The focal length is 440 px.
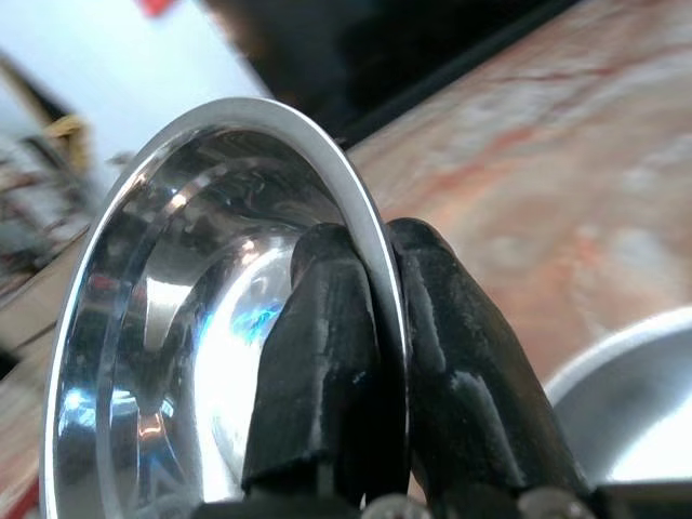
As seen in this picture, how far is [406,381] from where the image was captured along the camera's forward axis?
64 millimetres

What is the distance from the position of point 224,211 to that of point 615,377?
0.536 feet

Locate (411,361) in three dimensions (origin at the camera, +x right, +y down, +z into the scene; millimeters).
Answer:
(10, 15, 62)

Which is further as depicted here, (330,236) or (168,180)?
(168,180)

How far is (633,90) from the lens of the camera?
1.320ft

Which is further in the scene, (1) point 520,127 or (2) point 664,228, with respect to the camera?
(1) point 520,127

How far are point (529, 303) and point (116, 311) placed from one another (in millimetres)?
236

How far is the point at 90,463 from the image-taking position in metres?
0.146

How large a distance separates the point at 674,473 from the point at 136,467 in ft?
0.622

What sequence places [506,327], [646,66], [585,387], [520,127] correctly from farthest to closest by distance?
[520,127]
[646,66]
[585,387]
[506,327]

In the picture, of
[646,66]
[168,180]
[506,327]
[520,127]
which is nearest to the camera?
[506,327]

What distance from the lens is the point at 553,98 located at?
499 millimetres

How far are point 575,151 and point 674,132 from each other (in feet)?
0.244

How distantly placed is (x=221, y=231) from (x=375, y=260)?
10.0 cm

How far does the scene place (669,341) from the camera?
164 mm

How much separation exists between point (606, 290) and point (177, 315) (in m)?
0.231

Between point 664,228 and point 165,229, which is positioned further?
point 664,228

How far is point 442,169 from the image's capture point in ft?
1.793

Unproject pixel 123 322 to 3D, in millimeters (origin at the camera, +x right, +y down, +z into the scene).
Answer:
(-81, 26, 163)

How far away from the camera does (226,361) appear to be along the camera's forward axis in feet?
0.515

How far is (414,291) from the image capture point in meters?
0.067

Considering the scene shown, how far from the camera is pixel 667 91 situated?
36.5 centimetres

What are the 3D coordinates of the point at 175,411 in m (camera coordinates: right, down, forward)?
(-0.060, 0.057, 0.159)
